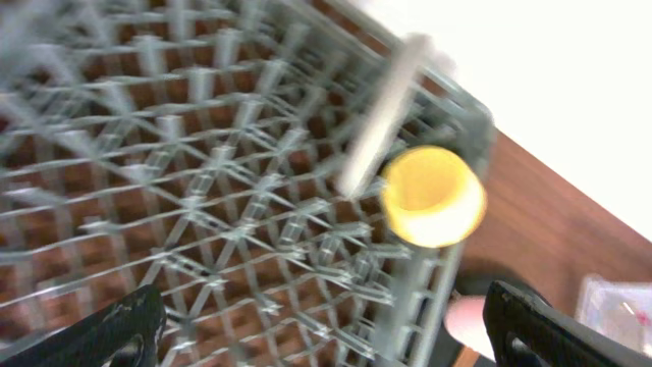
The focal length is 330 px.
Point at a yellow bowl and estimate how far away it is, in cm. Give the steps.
Location: (433, 197)
Edges: (418, 148), (448, 245)
Size in pixels = √((448 − 418)² + (245 − 148)²) = 102 px
Actual size ≈ 11.7 cm
Distance from the camera = focal length × actual size ÷ size in pixels = 330 × 11.7 ÷ 102 = 37.9 cm
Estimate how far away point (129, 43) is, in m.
0.365
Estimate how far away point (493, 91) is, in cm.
50.4
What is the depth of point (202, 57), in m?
0.393
